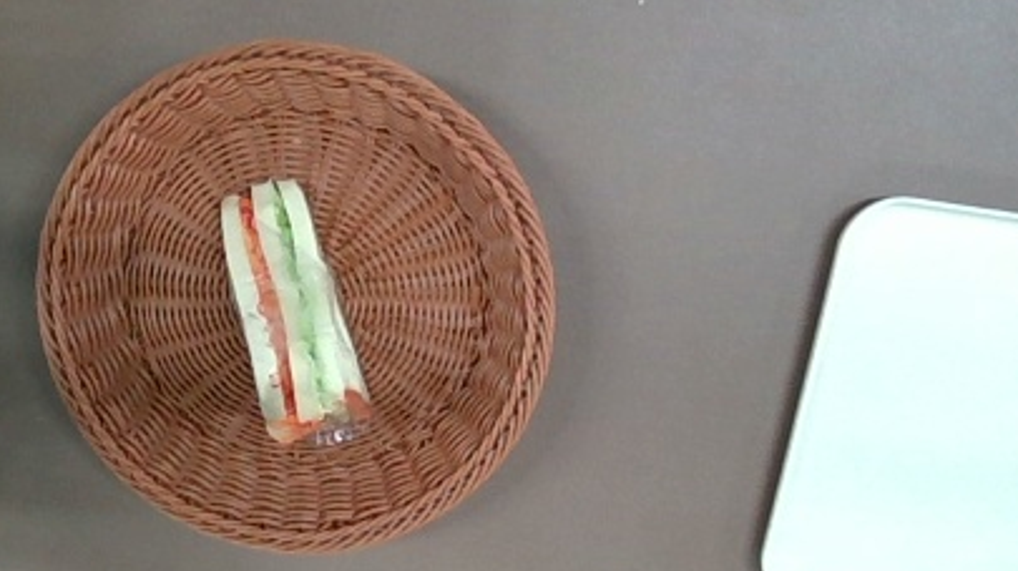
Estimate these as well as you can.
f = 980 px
The breadth of the basket at [111, 194] is about 292 mm.
Along the camera's viewing axis, the sandwich at [292, 313] is 510 mm out.
Relative to the camera, the basket at [111, 194] sits at a depth of 560 mm.
The tray at [1016, 433] sits 595 mm from the camera.
